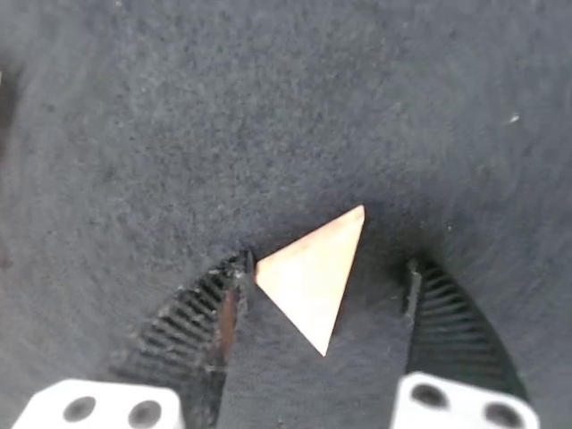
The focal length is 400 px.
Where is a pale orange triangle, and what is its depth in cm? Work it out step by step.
Position in the image: (314, 273)
Edges: (265, 257), (346, 281)
Size in pixels = sqrt((346 - 265)^2 + (281 - 257)^2) = 84 px
True size ≈ 2.5 cm
Depth = focal length * true size / size in pixels = 400 * 2.5 / 84 = 11.9 cm
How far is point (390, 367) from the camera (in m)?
0.13
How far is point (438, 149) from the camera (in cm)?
10.2
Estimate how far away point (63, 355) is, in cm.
13.1
